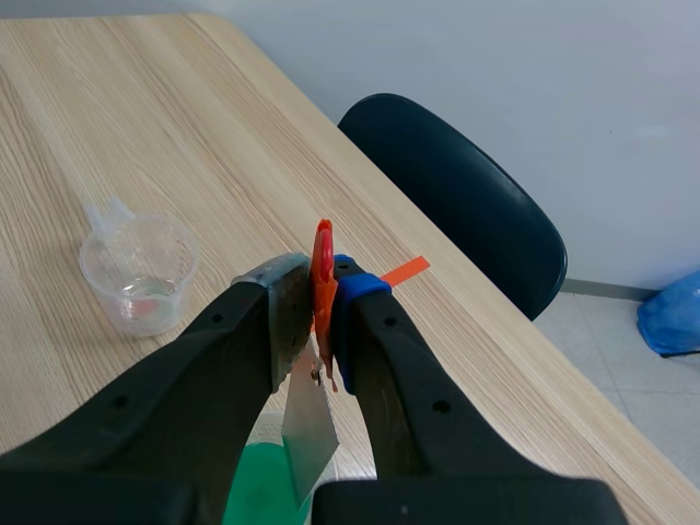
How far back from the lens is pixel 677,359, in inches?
It's 66 inches away.

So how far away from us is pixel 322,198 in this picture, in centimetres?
I'd say 59 centimetres.

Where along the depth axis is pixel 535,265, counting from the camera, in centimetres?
Roughly 58 centimetres.

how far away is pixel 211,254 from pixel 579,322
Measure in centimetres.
Somewhere around 156 centimetres.

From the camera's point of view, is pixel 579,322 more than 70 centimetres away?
Yes.

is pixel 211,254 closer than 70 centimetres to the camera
Yes.

